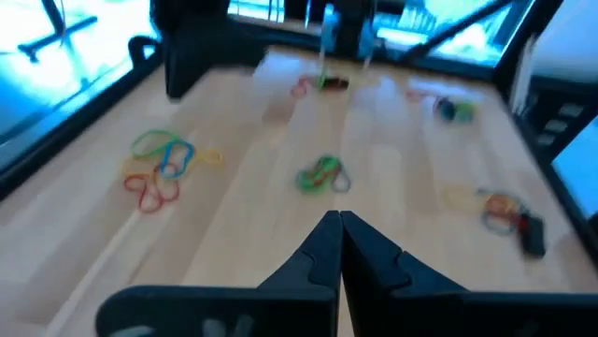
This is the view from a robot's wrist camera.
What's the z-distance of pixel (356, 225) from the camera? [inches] ~3.6 in.
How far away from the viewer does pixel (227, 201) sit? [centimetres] ~38.5 cm.
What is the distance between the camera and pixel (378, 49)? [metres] ~0.719 m.
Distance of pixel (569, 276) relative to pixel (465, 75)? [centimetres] ~49.6 cm.
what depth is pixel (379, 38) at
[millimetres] ~737 mm.
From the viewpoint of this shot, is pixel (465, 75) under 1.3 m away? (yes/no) Yes.
